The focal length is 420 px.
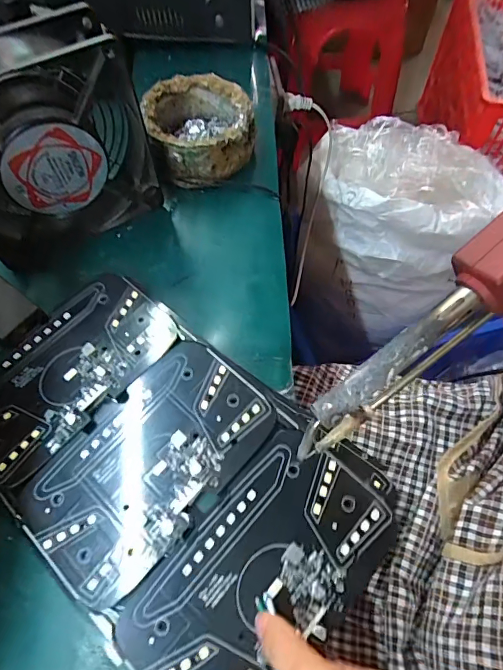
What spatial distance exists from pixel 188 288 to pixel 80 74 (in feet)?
0.43

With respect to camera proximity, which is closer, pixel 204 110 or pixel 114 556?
pixel 114 556

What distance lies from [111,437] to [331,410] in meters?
0.12

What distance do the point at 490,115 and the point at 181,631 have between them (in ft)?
3.72

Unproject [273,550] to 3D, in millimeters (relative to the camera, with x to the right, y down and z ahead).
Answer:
(11, 105, 207)

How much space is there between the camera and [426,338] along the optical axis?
17.4 cm

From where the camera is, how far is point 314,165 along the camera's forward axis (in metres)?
0.69

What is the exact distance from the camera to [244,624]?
193mm

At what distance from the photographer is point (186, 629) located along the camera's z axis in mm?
192

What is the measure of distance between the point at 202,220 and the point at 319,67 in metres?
1.18

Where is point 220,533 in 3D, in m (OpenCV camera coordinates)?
(-0.015, 0.097, 0.208)

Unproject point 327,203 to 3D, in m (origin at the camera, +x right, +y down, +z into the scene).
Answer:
(0.121, -0.208, 0.673)

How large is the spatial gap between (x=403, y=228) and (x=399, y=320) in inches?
8.79

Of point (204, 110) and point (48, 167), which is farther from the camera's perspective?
point (204, 110)

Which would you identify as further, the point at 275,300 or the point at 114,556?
the point at 275,300

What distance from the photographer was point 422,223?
649 mm

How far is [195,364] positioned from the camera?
0.25m

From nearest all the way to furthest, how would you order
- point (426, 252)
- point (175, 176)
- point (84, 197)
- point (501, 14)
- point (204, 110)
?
point (84, 197)
point (175, 176)
point (204, 110)
point (426, 252)
point (501, 14)

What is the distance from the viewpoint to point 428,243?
677 millimetres

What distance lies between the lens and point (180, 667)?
186mm

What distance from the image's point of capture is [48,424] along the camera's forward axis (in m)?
0.24

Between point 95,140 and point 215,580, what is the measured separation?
248 mm

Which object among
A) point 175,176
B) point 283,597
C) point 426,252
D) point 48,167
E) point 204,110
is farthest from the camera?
point 426,252
